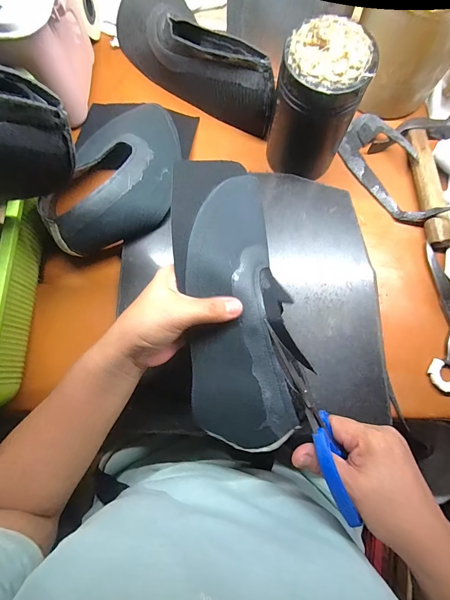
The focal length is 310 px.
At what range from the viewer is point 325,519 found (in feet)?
0.900

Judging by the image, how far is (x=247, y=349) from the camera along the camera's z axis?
27.6 cm

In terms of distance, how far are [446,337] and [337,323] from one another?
137 mm

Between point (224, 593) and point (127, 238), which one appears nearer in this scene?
point (224, 593)

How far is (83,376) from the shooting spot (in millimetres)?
272

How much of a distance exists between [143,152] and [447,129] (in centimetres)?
40.7

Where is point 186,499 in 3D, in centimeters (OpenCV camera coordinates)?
(-3.6, 18.6, 29.0)

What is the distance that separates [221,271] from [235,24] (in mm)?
385

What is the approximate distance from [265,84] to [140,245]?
245 millimetres

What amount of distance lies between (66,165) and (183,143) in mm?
214

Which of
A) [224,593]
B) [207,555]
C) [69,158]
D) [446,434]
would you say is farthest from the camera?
[446,434]

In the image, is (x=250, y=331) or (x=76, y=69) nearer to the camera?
(x=250, y=331)

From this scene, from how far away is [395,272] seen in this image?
1.315 ft

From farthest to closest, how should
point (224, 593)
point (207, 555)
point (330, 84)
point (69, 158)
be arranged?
1. point (330, 84)
2. point (69, 158)
3. point (207, 555)
4. point (224, 593)

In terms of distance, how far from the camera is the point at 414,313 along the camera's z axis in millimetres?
390

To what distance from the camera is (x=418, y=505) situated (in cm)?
24.2

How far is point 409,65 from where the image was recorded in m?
0.375

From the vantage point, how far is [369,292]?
37.6 cm

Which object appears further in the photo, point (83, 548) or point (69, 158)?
point (69, 158)

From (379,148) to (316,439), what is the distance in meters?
0.393

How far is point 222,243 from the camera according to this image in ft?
0.934

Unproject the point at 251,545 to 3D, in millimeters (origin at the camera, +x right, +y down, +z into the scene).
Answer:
(20, 191, 242)

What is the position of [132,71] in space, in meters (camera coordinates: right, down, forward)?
(-0.147, -0.362, 0.495)
